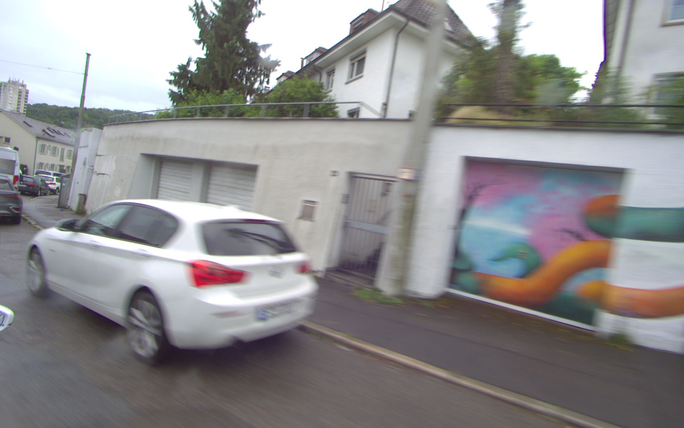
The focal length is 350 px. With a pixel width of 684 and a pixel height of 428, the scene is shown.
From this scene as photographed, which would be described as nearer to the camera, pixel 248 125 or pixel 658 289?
pixel 658 289

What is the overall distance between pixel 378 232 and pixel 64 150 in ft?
247

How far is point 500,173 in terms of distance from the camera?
6128mm

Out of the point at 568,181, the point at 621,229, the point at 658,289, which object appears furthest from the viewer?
the point at 568,181

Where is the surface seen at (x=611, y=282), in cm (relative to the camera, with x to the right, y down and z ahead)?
(404, 85, 531)

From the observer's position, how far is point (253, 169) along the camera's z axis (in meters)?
9.80

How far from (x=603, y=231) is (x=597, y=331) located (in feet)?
4.79

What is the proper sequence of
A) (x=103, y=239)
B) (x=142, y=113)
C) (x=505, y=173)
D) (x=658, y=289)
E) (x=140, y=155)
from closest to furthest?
(x=103, y=239)
(x=658, y=289)
(x=505, y=173)
(x=140, y=155)
(x=142, y=113)

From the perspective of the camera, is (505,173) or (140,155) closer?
(505,173)

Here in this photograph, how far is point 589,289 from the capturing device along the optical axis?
17.9 ft

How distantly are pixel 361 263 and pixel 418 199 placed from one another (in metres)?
2.80

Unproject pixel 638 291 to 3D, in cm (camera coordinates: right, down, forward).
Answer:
(403, 89, 480)

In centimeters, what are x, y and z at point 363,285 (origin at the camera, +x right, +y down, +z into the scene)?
(37, 113, 665)

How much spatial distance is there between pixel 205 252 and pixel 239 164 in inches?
264

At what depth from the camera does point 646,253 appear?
189 inches

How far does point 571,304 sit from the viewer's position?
18.1ft

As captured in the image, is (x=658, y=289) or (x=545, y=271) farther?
(x=545, y=271)

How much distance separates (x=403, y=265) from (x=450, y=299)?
105cm

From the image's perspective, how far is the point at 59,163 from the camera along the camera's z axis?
6091 cm

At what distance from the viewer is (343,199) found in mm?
7395

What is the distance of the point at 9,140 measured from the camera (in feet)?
177

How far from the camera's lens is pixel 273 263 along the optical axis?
339cm

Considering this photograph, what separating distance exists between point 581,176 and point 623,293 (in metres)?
1.80
